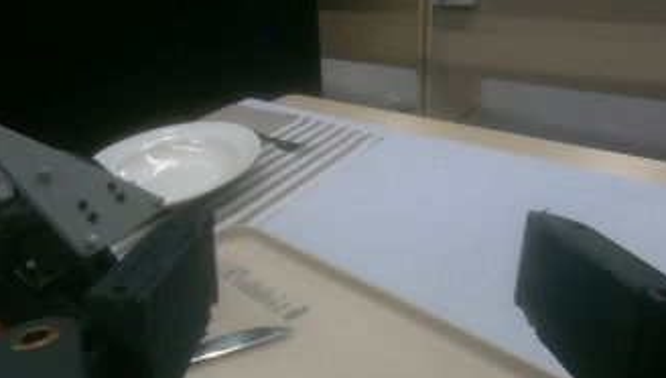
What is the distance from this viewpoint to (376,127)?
0.611 meters

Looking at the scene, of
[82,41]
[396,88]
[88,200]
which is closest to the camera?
[88,200]

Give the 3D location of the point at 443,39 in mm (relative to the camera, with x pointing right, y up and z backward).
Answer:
(353, 475, -1430)

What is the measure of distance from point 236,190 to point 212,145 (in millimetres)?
86

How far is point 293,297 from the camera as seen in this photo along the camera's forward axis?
0.335 m

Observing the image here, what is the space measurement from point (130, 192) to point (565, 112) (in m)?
1.354

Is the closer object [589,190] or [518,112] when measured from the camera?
[589,190]

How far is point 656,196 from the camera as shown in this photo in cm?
41.7

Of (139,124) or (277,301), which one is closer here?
(277,301)

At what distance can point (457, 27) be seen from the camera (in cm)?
138.6

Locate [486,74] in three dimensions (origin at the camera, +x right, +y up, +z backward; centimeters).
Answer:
(47.9, 35.8, -139.9)

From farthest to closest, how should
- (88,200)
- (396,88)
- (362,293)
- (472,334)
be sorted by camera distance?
(396,88) → (362,293) → (472,334) → (88,200)

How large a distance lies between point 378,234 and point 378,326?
11.3 cm

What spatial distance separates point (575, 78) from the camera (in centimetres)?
124.9

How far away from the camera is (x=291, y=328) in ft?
1.017

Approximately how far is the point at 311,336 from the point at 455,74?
131.7 centimetres

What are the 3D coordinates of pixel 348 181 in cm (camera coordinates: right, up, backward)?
(1.7, 0.7, -48.9)

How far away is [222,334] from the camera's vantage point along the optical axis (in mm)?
311

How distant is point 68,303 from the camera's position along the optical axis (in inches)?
8.82

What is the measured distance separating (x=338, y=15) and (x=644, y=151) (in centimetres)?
107.5

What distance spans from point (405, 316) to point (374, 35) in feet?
4.657

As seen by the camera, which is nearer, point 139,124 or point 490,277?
point 490,277

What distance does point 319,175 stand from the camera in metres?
0.506
